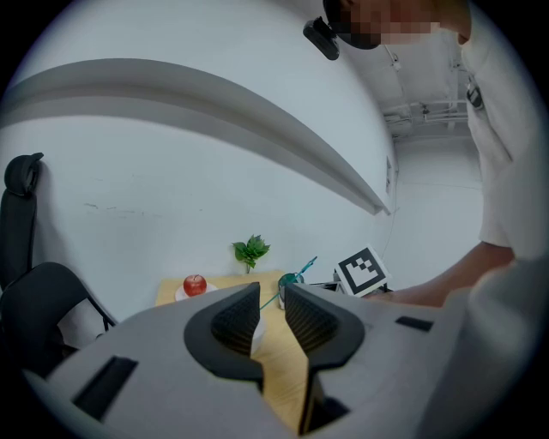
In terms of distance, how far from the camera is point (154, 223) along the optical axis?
0.386m

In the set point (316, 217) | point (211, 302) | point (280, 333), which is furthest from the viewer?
point (316, 217)

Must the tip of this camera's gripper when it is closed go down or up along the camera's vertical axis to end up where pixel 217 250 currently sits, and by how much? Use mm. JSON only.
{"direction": "down", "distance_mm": 87}

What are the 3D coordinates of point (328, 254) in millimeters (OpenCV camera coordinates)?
(462, 305, 1057)

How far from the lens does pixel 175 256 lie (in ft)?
1.446

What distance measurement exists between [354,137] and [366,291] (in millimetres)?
1107

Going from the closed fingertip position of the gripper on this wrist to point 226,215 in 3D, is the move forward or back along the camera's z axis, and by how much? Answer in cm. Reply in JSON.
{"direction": "forward", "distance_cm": 43.5}

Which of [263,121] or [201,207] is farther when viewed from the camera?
[263,121]

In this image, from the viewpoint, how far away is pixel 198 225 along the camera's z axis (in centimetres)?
48.3

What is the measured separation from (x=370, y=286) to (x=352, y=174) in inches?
40.21

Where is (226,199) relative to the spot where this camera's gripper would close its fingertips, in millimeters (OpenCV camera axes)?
(-215, -139, 425)

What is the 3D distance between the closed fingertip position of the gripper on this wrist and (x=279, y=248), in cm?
63.4

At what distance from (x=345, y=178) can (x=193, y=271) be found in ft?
4.209

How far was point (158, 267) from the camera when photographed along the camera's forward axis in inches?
15.81

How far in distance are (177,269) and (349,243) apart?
148.8cm

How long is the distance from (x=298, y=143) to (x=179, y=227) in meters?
0.733

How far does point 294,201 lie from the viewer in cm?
75.1

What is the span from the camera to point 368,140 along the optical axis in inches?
39.54

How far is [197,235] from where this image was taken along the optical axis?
19.11 inches

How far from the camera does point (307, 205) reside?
2.686 feet

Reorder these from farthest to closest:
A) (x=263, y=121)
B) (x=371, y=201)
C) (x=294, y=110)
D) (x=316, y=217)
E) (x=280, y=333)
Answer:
(x=371, y=201) → (x=316, y=217) → (x=263, y=121) → (x=294, y=110) → (x=280, y=333)

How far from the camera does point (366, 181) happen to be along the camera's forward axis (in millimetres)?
996

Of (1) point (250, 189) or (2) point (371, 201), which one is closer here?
(1) point (250, 189)

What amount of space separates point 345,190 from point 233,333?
1272 millimetres

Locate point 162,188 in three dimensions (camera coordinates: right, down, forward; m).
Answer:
(-0.418, -0.116, 0.387)

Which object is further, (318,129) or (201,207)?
(318,129)

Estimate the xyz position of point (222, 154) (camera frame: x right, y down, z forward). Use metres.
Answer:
(-0.221, -0.273, 0.493)
